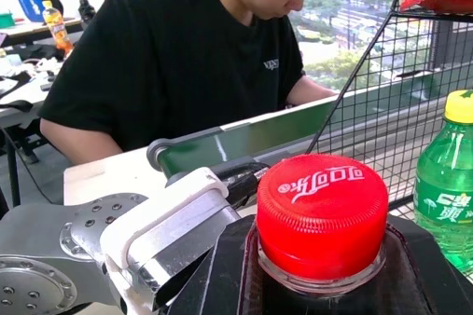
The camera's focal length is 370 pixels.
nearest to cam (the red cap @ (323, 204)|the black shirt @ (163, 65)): red cap
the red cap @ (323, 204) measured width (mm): 25
